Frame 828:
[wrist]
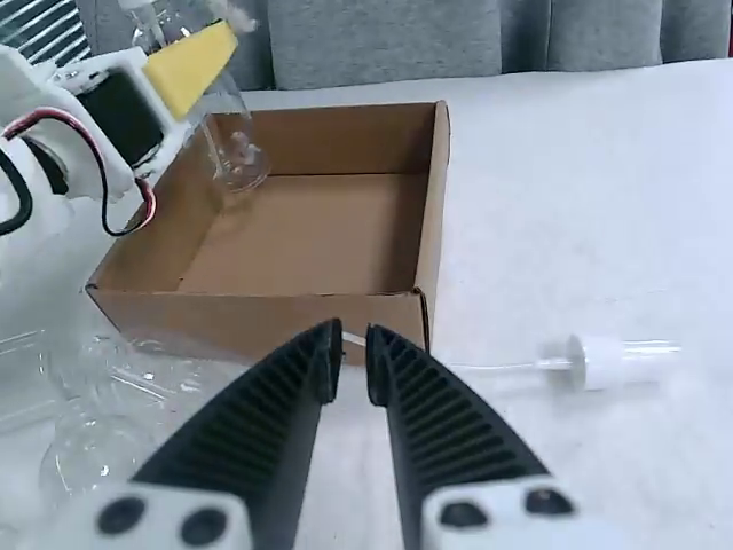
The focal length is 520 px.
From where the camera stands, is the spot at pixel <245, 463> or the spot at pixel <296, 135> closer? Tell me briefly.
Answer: The spot at pixel <245, 463>.
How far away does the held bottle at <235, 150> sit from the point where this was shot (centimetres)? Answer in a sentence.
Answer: I'd estimate 32.6cm.
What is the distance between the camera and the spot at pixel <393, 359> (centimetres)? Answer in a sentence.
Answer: It's 12.1cm away.
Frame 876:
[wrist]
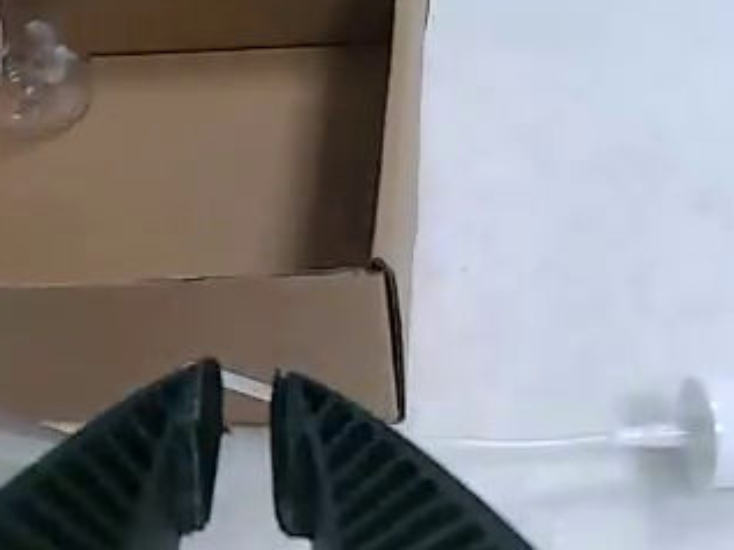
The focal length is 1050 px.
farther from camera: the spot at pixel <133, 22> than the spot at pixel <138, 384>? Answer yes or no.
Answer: Yes.
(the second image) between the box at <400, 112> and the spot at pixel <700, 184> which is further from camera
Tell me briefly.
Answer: The spot at pixel <700, 184>, by depth.
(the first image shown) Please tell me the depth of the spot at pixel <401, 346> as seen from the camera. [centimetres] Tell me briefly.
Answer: Depth: 12.6cm.
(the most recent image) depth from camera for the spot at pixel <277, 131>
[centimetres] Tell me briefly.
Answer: Around 31.1cm.
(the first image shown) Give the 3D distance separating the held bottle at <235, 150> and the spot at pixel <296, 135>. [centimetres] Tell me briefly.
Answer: Looks like 3.9cm.
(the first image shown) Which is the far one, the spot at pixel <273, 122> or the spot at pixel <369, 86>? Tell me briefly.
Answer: Probably the spot at pixel <369, 86>.
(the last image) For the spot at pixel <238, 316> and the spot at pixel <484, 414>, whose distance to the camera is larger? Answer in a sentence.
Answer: That's the spot at pixel <484, 414>.
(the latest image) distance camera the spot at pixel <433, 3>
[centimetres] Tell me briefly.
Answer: Looks like 35.8cm.
